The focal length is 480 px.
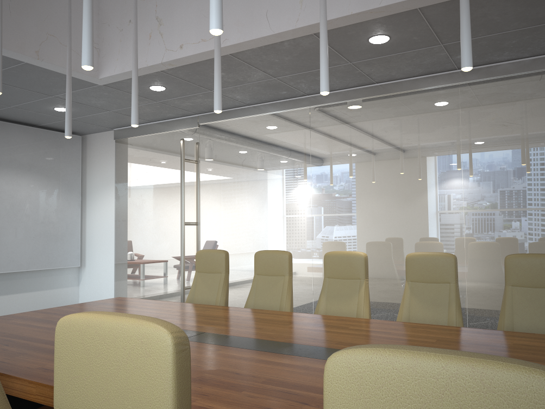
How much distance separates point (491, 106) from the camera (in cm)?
561

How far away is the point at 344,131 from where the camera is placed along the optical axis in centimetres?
653

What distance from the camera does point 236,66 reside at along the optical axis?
5.54 meters

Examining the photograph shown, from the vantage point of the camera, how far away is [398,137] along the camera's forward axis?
6.16 m

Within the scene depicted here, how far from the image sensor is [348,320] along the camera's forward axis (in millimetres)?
3832

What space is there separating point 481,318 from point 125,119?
20.2 ft

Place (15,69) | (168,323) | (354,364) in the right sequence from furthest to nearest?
(15,69) → (168,323) → (354,364)

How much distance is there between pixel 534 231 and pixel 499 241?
0.37 metres

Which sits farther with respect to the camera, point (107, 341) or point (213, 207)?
point (213, 207)

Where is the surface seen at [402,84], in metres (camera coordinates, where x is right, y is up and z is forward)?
(1.65, 1.52, 6.12)

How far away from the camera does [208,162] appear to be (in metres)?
7.71

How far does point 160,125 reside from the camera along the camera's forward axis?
325 inches

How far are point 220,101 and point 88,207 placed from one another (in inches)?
237

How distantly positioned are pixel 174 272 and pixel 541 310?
18.6ft

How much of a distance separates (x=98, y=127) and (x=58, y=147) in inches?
32.7

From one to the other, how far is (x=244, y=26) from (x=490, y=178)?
326 centimetres

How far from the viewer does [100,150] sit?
9095 mm

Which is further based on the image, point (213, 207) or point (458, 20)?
point (213, 207)

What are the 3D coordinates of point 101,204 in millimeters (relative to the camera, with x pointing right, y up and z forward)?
(-3199, -5, 9019)

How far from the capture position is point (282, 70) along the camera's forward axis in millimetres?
5732

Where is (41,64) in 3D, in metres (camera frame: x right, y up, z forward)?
(-2.58, 1.56, 5.36)

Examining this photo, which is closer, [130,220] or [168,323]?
[168,323]

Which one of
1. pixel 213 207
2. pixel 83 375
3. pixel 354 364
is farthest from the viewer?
pixel 213 207
